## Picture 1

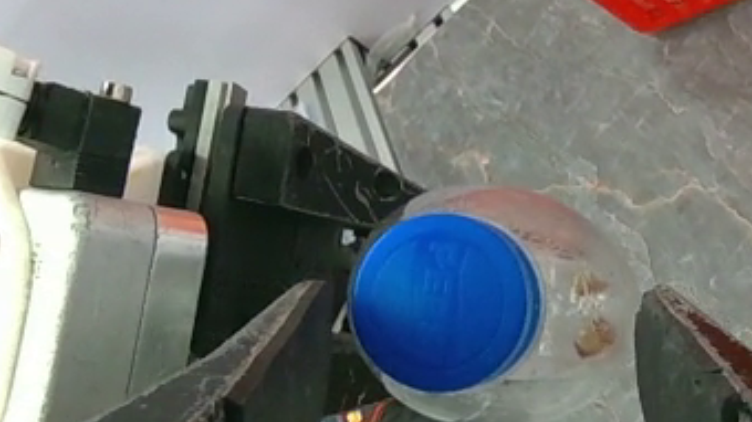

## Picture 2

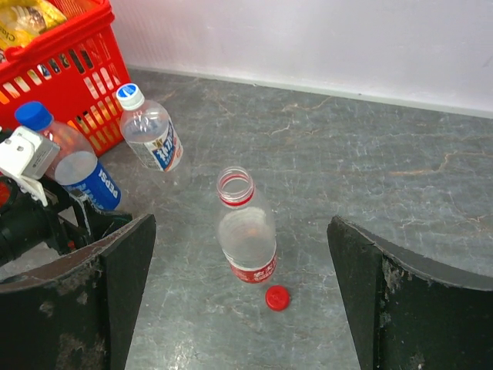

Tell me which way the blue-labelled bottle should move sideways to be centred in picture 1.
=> left
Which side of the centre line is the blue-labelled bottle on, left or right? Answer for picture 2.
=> left
